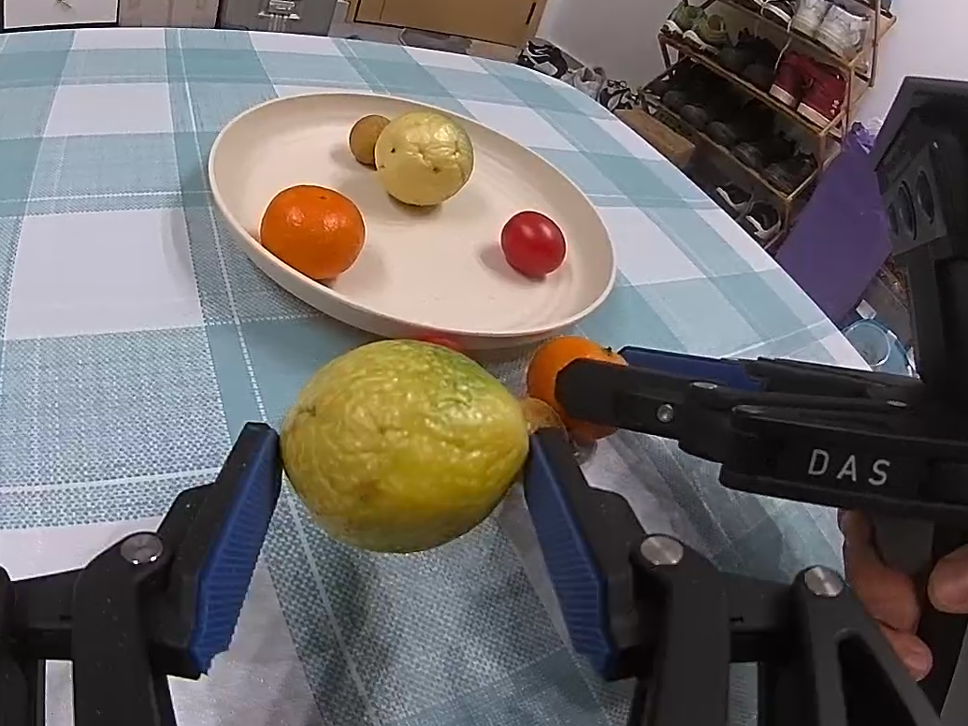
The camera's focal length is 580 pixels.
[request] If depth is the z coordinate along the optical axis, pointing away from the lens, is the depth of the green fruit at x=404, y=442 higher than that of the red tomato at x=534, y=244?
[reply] no
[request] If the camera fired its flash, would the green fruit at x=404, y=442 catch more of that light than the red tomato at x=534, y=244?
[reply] yes
